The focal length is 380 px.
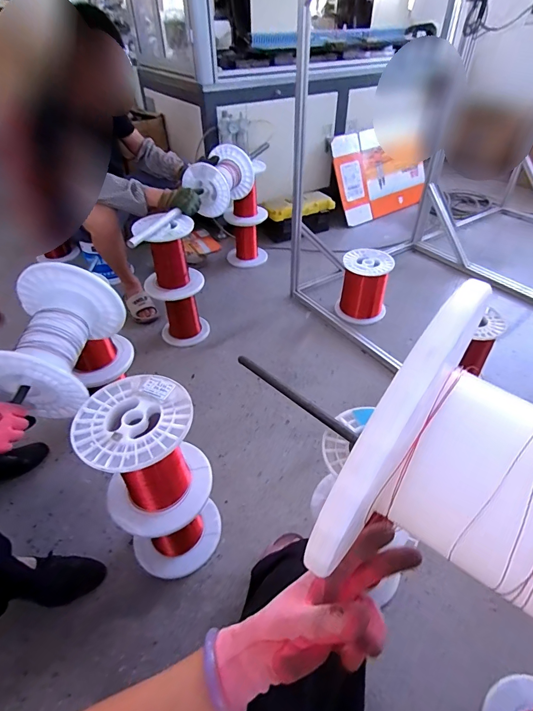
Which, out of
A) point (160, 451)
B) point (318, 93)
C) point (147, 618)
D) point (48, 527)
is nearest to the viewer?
point (160, 451)

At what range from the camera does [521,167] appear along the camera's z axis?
6.960 ft

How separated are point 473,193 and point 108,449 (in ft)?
8.91

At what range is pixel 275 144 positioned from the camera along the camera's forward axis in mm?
1831

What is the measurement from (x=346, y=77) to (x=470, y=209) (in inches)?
40.61

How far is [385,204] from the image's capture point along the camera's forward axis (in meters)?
2.29

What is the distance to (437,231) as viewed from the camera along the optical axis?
6.275 feet

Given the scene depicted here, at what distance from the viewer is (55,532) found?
955mm

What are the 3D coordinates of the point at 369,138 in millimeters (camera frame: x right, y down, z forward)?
(589, -1238, 2146)

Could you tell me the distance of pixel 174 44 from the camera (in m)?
2.04

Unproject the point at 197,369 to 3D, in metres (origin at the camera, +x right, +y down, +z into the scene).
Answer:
(-0.250, 0.050, 1.365)

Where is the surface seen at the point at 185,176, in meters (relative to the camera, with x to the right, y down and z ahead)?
(-0.305, -0.670, 1.406)

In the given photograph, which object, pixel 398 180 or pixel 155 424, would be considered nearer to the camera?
pixel 155 424

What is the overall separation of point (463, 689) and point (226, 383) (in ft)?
3.11

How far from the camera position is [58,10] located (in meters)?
1.16

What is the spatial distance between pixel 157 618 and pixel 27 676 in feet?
0.83

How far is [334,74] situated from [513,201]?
126.8 centimetres

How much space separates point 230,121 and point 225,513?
1606 millimetres

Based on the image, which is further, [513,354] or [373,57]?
[373,57]

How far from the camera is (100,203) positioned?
3.958ft

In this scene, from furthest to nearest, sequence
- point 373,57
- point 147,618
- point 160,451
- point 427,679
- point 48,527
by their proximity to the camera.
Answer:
point 373,57 > point 48,527 > point 147,618 > point 427,679 > point 160,451

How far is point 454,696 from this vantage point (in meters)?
0.71

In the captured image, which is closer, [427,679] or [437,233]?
[427,679]
